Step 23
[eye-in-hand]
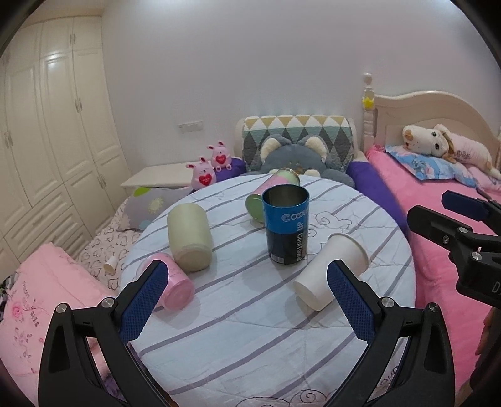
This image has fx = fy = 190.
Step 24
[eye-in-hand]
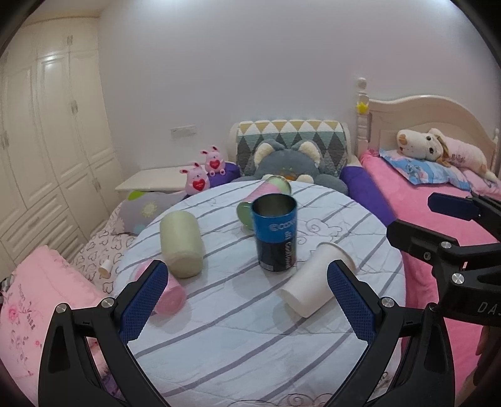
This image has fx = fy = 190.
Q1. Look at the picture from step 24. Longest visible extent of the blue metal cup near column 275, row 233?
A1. I make the blue metal cup near column 275, row 233 about 4.8 in.

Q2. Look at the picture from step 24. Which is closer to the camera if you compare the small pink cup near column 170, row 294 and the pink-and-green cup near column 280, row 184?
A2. The small pink cup is closer to the camera.

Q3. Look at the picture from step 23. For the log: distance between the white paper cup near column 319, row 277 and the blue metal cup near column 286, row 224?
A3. 3.1 in or so.

